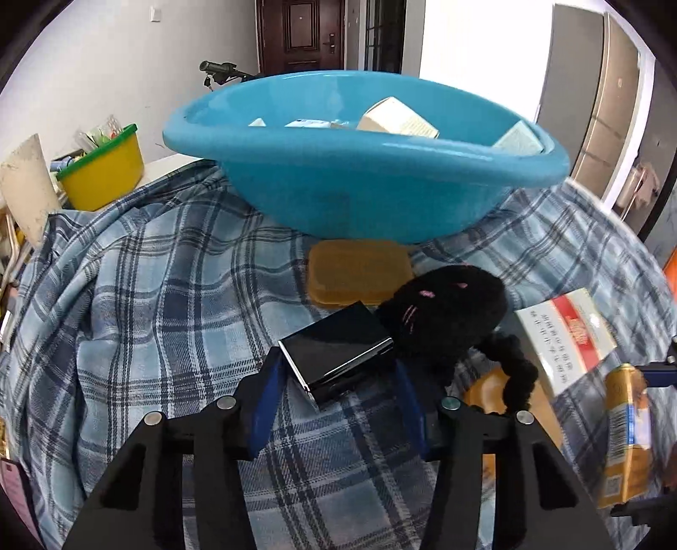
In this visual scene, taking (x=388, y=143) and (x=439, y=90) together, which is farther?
(x=439, y=90)

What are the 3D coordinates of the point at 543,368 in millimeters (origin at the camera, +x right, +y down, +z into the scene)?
(107, 48, 98)

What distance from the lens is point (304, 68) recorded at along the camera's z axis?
9.572 feet

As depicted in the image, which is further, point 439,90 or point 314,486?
point 439,90

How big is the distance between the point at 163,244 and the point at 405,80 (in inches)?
14.18

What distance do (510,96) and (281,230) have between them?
186.4 centimetres

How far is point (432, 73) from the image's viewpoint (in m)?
1.070

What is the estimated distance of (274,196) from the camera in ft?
0.482

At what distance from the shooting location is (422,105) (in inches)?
11.38

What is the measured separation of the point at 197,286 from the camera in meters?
0.153

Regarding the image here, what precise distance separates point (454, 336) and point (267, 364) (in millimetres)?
78

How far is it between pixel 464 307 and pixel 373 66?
3.075m

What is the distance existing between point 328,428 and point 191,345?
0.089 m

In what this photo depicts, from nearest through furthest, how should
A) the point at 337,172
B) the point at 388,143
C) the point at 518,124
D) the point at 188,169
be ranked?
the point at 388,143
the point at 337,172
the point at 518,124
the point at 188,169

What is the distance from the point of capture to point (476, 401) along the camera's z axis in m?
0.101

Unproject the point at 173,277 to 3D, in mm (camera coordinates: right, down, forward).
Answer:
(-108, 1, 147)

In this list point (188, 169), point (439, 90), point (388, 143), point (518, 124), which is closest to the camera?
point (388, 143)

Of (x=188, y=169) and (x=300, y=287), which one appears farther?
(x=188, y=169)

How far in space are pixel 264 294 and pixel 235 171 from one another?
3.11 inches

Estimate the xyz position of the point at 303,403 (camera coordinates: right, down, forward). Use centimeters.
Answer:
(-1.7, 6.1, 11.3)

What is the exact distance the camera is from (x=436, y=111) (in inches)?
11.06

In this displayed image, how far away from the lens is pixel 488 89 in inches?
43.42

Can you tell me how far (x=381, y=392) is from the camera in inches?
4.60
